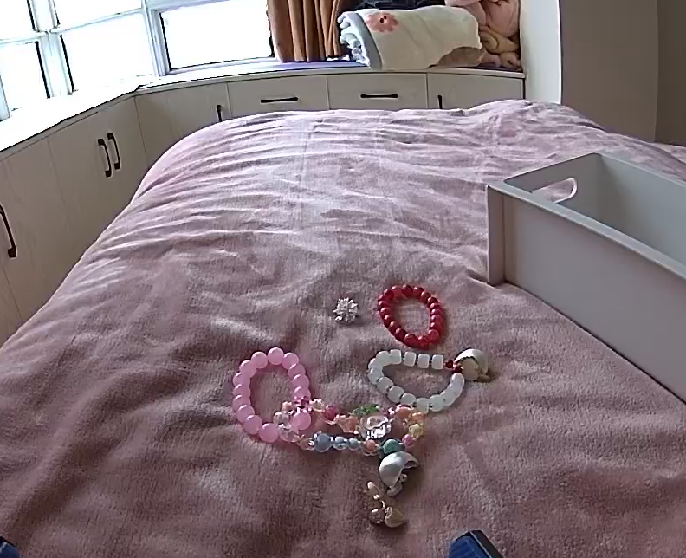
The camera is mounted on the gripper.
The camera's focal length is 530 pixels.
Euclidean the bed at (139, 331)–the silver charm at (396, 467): 9 in
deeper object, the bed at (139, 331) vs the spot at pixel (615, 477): the bed at (139, 331)
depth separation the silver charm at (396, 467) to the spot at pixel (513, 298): 6 in
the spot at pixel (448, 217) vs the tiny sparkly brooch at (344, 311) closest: the tiny sparkly brooch at (344, 311)
